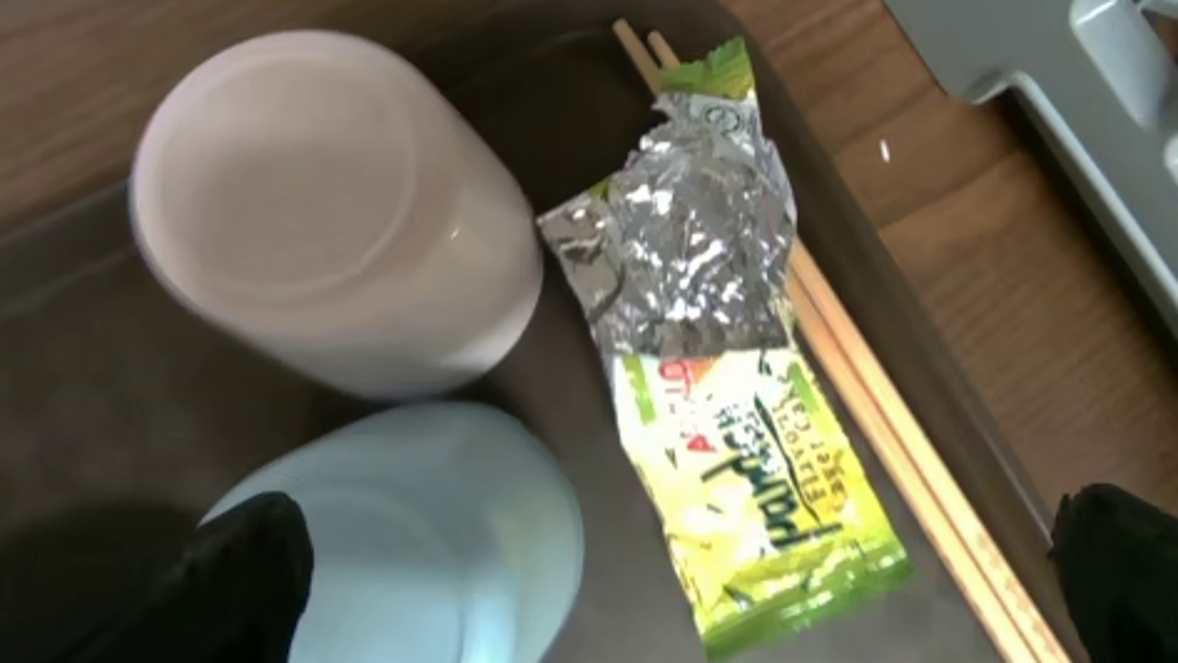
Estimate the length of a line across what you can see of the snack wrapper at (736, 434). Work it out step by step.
Actual size: about 13.1 cm
Edge pixels: (643, 137), (797, 627)
Apparent size = sqrt((797 - 643)^2 + (627 - 137)^2) = 514 px
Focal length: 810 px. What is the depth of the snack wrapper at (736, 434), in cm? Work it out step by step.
Distance from the camera = focal length * actual size / apparent size = 810 * 13.1 / 514 = 20.6 cm
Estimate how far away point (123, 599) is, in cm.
6.6
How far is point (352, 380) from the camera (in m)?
0.177
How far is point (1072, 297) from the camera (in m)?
0.242
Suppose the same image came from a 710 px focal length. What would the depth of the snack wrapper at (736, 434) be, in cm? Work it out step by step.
Distance from the camera = focal length * actual size / apparent size = 710 * 13.1 / 514 = 18.1 cm
